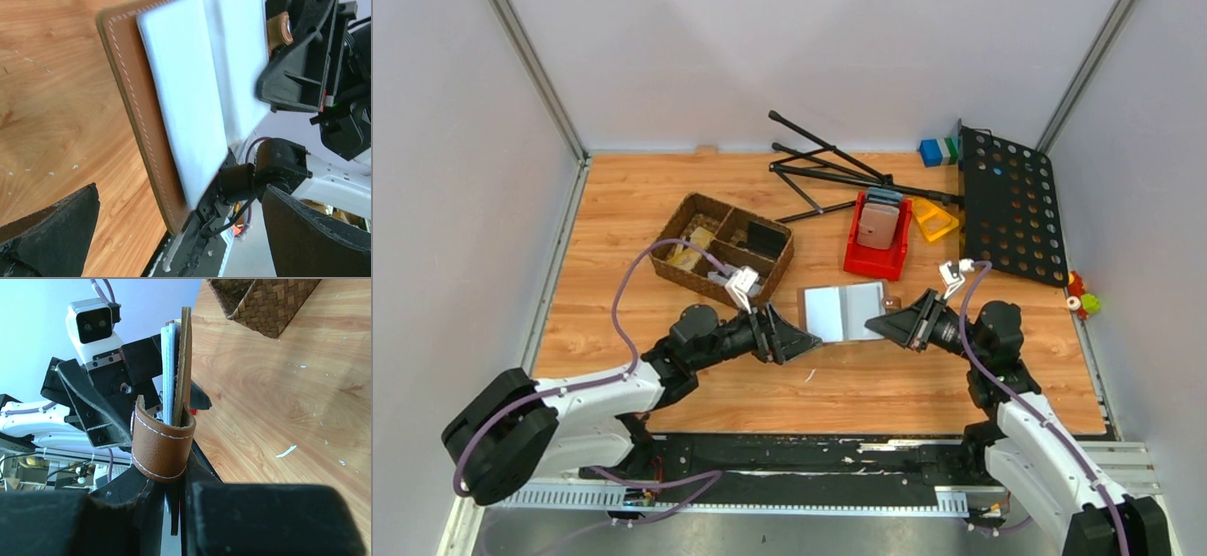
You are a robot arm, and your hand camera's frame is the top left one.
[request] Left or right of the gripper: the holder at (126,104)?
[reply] left
